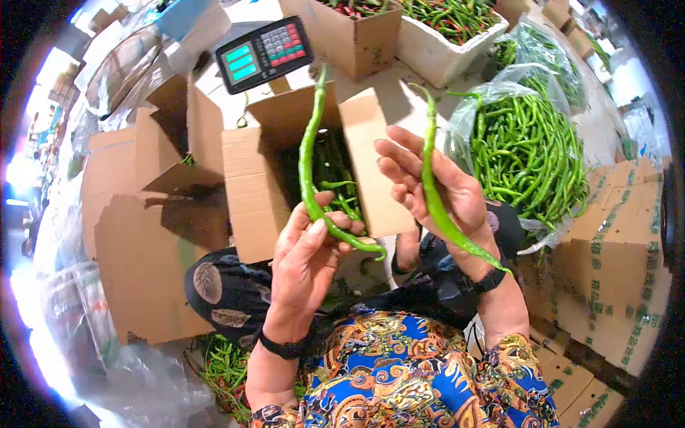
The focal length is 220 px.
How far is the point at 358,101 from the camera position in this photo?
0.393 meters

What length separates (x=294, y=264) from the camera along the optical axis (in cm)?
21.8

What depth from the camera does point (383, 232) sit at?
0.421m

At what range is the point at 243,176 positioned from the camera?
1.309ft

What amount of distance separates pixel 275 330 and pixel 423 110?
2.644ft

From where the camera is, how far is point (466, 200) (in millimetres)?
202

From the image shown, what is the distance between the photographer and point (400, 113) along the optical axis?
0.706 m

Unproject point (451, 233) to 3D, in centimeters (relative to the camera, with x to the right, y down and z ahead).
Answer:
(11.6, 1.7, 21.4)

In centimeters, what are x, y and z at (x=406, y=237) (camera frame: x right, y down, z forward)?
(18.1, 5.9, 61.5)

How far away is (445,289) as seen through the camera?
0.385 metres

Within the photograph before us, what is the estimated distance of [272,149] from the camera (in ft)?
1.417

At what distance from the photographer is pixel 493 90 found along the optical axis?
413mm

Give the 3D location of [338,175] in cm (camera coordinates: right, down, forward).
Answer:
(-1.4, -10.7, 55.7)
